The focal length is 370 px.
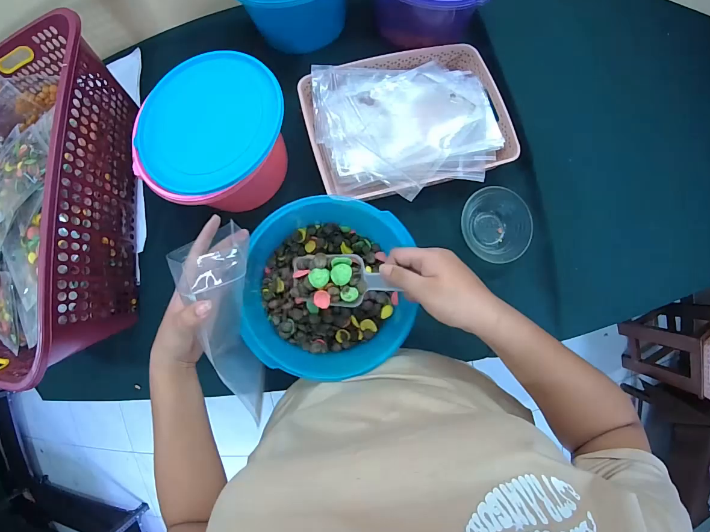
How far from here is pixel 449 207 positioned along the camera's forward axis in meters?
0.60

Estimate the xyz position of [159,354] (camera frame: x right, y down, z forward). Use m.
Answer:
(-0.204, 0.093, 0.340)

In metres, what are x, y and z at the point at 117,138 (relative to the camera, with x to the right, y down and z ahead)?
(-0.399, -0.220, 0.505)

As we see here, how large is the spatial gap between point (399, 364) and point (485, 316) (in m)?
0.14

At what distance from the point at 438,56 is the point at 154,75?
578 millimetres

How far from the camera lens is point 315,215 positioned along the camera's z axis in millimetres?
543

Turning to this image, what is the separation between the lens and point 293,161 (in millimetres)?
661

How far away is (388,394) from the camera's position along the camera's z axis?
35.3 cm

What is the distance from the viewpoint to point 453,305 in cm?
32.9

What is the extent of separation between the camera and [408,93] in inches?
22.35

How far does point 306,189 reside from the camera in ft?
2.19

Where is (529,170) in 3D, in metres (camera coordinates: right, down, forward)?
(0.306, -0.165, 0.579)

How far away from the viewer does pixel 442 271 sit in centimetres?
34.3

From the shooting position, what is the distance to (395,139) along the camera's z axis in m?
0.55
